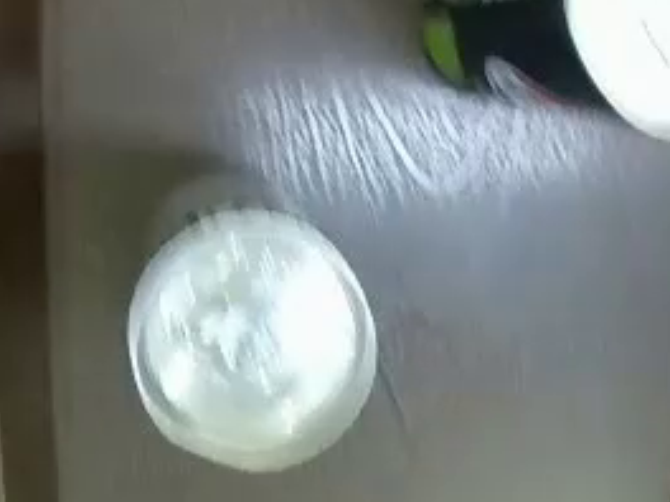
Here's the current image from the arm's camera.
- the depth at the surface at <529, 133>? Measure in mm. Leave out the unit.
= 319
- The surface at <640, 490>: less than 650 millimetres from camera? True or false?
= true
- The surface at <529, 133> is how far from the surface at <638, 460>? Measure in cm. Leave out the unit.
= 14.4
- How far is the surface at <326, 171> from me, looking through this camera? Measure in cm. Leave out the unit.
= 30.9
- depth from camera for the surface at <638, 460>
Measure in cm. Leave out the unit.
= 35.8
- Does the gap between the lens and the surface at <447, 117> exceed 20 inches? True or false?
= false
